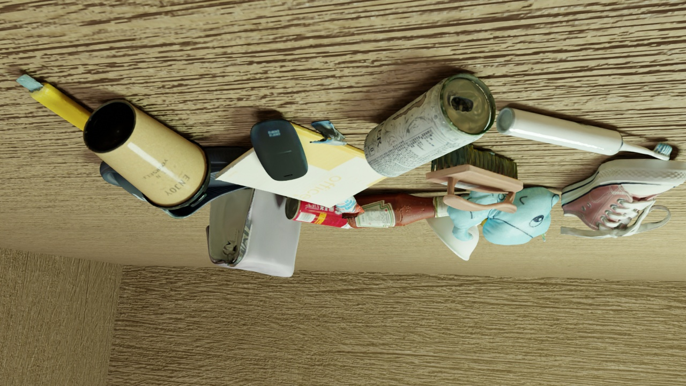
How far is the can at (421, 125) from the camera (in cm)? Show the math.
Opposite edges: (370, 167), (488, 88)
Real size parallel to the image plane ≈ 13.4 cm
Size in the image = √((488 − 370)² + (167 − 88)²) = 142 px
Focal length ≈ 490 px
Depth = focal length × real size / size in the image = 490 × 13.4 / 142 = 46.2 cm
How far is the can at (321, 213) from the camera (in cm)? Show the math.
Opposite edges: (284, 211), (351, 227)
Real size parallel to the image plane ≈ 12.2 cm
Size in the image = √((351 − 284)² + (227 − 211)²) = 69 px
Depth = focal length × real size / size in the image = 490 × 12.2 / 69 = 86.6 cm
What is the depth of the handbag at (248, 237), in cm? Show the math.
Opposite edges: (206, 231), (300, 231)
Real size parallel to the image plane ≈ 16.5 cm
Size in the image = 300 − 206 = 94 px
Depth = focal length × real size / size in the image = 490 × 16.5 / 94 = 86.0 cm
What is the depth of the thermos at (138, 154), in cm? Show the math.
Opposite edges: (88, 120), (202, 191)
Real size parallel to the image plane ≈ 15.1 cm
Size in the image = √((202 − 88)² + (191 − 120)²) = 134 px
Depth = focal length × real size / size in the image = 490 × 15.1 / 134 = 55.2 cm
